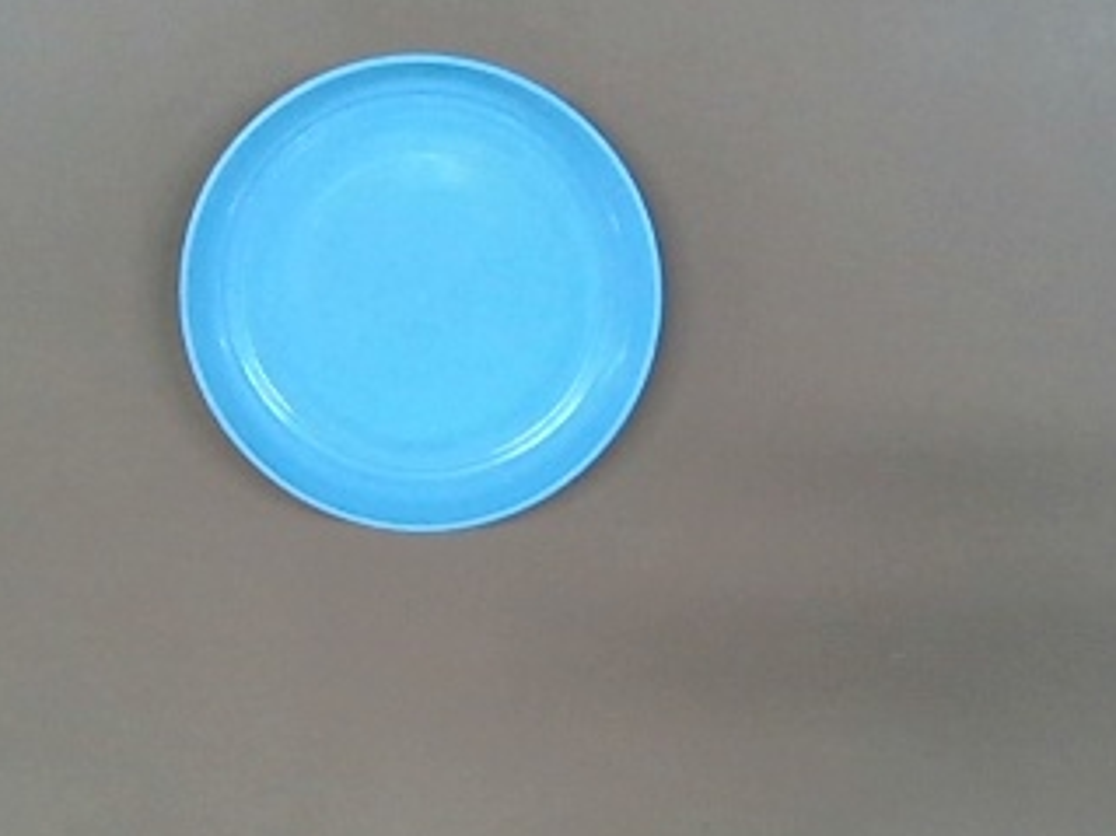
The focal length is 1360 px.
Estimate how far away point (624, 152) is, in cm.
57.0
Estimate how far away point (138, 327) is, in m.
0.583
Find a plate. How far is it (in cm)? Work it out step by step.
Pixel: (421, 253)
Edges: (180, 292), (659, 292)
Size in the image = 659 - 180 = 479 px
Real size ≈ 20.0 cm
Distance from the camera = focal length · real size / size in the image = 1360 · 20.0 / 479 = 56.8 cm
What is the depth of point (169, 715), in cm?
63.0
